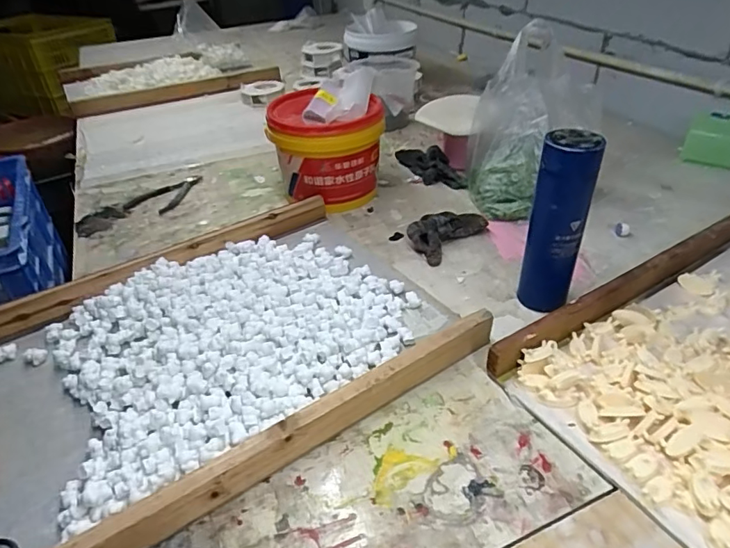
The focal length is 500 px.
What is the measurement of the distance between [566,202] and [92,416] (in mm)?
565

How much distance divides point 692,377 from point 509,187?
1.354ft

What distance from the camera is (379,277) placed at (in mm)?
697

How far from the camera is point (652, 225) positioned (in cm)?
81.6

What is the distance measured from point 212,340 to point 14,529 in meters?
0.244

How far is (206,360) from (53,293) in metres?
0.252

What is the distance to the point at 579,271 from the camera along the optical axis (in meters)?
0.728

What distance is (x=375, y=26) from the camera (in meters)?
1.560

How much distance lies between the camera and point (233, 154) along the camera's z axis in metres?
1.080

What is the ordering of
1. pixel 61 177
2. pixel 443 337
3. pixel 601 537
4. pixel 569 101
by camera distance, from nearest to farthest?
1. pixel 601 537
2. pixel 443 337
3. pixel 569 101
4. pixel 61 177

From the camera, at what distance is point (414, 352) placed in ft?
1.772

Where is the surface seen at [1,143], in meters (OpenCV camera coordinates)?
(-1.369, -0.490, 1.883)

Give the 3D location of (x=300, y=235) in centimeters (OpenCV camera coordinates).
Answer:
(-10.3, -6.2, 80.0)

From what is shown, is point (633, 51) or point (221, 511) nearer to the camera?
point (221, 511)

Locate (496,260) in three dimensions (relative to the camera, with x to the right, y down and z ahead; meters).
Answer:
(0.199, -0.020, 0.757)

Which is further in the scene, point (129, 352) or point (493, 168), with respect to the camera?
point (493, 168)

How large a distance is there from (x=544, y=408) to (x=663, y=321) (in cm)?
20.9

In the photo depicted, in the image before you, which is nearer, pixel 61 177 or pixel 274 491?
pixel 274 491

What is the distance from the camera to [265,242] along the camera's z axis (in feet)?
2.563

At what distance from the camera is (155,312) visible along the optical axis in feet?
2.090

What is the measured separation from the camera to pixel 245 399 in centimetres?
51.5

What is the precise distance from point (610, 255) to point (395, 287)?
13.37 inches

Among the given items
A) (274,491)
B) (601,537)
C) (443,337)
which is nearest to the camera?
(601,537)
